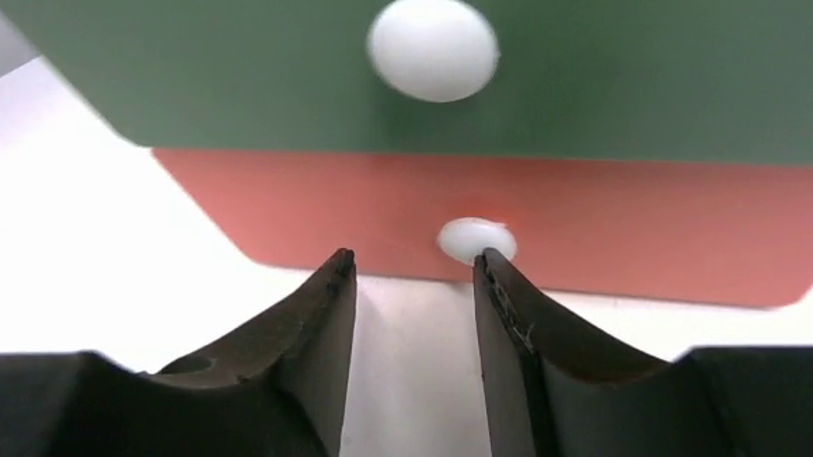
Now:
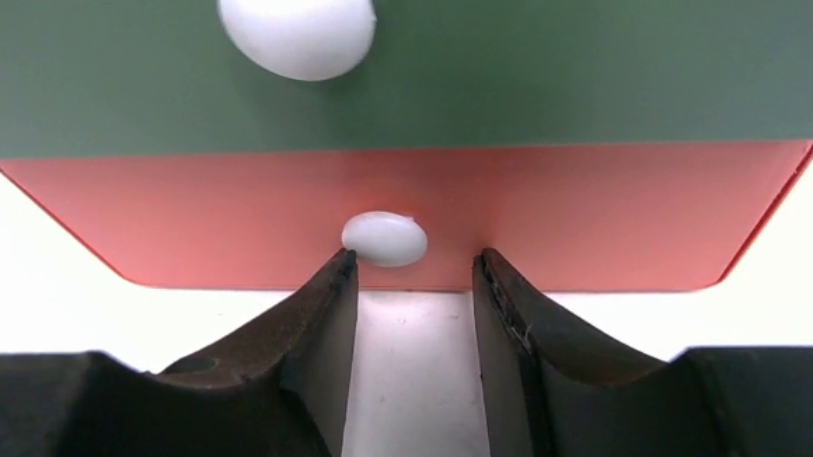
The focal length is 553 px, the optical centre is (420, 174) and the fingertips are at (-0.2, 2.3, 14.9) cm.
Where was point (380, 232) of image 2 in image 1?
[472, 237]
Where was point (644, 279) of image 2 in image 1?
[721, 294]
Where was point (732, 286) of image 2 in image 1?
[810, 307]
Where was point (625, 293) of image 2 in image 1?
[702, 306]
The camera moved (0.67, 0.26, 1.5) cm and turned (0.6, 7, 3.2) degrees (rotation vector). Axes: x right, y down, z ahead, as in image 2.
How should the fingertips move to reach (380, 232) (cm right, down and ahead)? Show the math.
Same point in image 1: (472, 237)
Lens distortion: small
With the camera's turn undone = (472, 237) rotated by (-0.6, -7, -3.2) degrees = (408, 241)
Shift in x = 408 - 380 = 28 px
Pixels from centre = 408 - 420 = -12 px
Depth = (focal length * move right - pixels from centre * move ahead) / shift = (553 * 0.67 - (-12) * 1.5) / 28 = (370.51 - (-18)) / 28 = 388.51 / 28 = 13.9 cm
Right of the camera = (x - centre x) * depth / focal length = (380 - 420) * 13.9 / 553 = -1.0 cm
Down from the camera = (y - centre y) * depth / focal length = (232 - 174) * 13.9 / 553 = 1.5 cm
Offset = (right, down, depth) - fingertips = (-1.0, 1.5, 13.9) - (-0.2, 2.3, 14.9) = (-0.8, -0.8, -1.0) cm
Would closing now pinch that exact spot? maybe
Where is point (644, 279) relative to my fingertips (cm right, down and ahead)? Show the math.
Same point in image 1: (721, 294)
Lens distortion: small
With the camera's turn undone = (721, 294) rotated by (-0.6, -7, -3.2) degrees = (645, 279)
Shift in x = 645 - 644 = 1 px, too small to triangulate
Depth by eye ≈ 15.0 cm
Right of the camera = (x - centre x) * depth / focal length = (644 - 420) * 15.0 / 553 = 6.1 cm
Down from the camera = (y - centre y) * depth / focal length = (279 - 174) * 15.0 / 553 = 2.8 cm
Offset = (right, down, depth) - fingertips = (6.1, 2.8, 15.0) - (-0.2, 2.3, 14.9) = (6.3, 0.5, 0.1) cm
Would closing now pinch that exact spot? no
